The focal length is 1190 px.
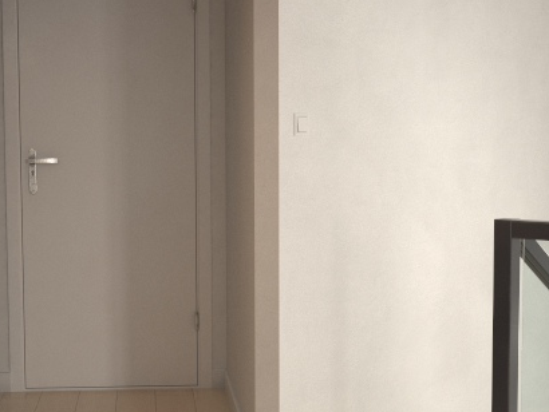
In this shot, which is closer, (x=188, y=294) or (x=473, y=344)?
(x=473, y=344)

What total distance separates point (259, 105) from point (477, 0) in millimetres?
1408

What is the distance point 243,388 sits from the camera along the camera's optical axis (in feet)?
15.6

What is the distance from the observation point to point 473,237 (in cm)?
513

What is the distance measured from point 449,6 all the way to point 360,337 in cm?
142

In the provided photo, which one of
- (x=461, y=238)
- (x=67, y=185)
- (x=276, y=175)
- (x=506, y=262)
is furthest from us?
(x=67, y=185)

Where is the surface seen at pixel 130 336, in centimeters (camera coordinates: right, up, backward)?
(-69, -63, -567)

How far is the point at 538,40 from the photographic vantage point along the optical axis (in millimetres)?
5520

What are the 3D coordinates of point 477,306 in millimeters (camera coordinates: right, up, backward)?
(873, -438, -5186)

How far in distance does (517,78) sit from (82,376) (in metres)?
2.45

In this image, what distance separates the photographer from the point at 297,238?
4182mm

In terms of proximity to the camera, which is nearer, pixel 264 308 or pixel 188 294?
pixel 264 308

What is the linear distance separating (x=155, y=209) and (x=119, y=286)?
411mm

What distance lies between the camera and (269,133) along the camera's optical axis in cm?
410

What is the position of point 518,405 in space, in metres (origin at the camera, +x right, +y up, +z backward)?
(0.70, -0.58, -3.46)

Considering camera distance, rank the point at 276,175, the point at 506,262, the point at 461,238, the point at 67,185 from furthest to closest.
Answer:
the point at 67,185 → the point at 461,238 → the point at 276,175 → the point at 506,262

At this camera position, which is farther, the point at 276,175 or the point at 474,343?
the point at 474,343

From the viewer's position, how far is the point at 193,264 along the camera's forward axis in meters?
5.67

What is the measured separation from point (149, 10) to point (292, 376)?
216 cm

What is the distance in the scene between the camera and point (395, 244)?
15.3 feet

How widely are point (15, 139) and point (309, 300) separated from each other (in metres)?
1.97

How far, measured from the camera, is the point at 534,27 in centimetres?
548

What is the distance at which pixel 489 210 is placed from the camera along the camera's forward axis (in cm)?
523
